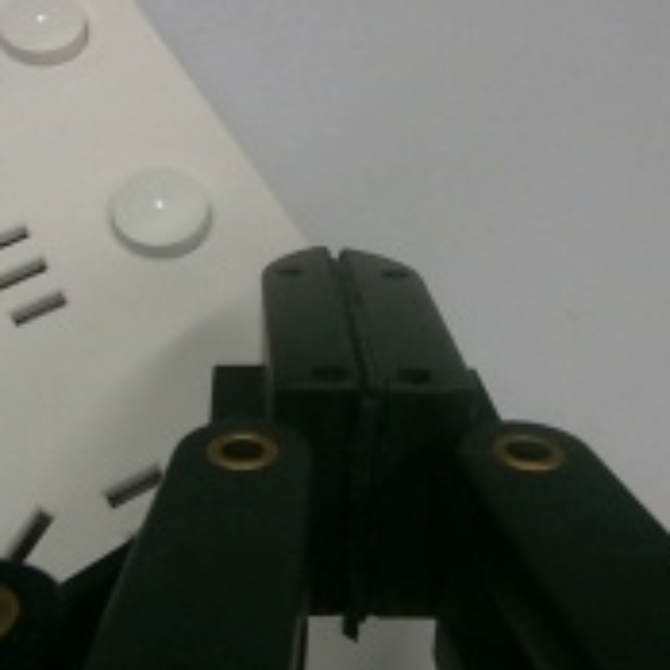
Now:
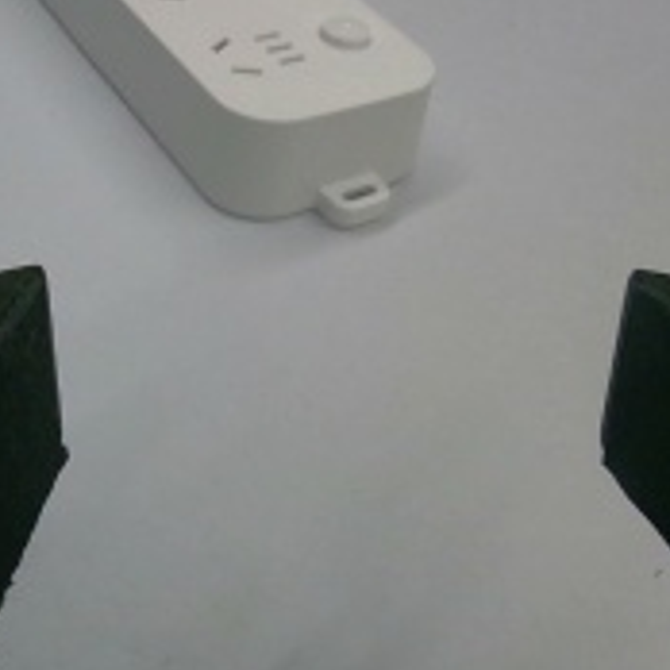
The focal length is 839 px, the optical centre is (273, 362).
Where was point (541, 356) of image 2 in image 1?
out of view
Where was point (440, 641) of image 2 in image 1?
out of view
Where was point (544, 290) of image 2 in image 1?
out of view
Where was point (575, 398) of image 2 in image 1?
out of view
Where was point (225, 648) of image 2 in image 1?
out of view
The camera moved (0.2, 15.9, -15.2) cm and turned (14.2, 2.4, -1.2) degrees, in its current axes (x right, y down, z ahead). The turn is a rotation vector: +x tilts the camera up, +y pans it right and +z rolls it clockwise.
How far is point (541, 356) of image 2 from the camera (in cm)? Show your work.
Match in image 1: out of view, so can't triangulate
Depth by eye ≈ 20.7 cm
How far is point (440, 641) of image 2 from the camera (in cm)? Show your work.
Match in image 1: out of view, so can't triangulate
Depth by eye ≈ 15.5 cm
